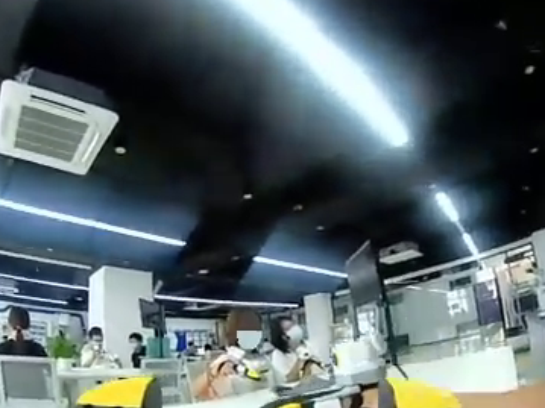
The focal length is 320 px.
Relative to the camera, the surface at x=439, y=202 sits at a depth of 4.3 m.
The camera depth at the surface at x=269, y=194 is 3.7 m.
The surface at x=456, y=291 has a depth from the camera of 5.6 m.
Looking through the camera, the surface at x=201, y=338 is about 6.0 m away.
The vector from the surface at x=439, y=202 to the surface at x=298, y=47 has a length of 3.4 m.
The straight-line distance between the surface at x=201, y=338 and the surface at x=79, y=193 is 4.2 m.
When the surface at x=298, y=47 and the surface at x=79, y=193 are compared by camera distance, the farther is the surface at x=79, y=193.
The range from the camera to the surface at x=491, y=35 is 1.8 m.
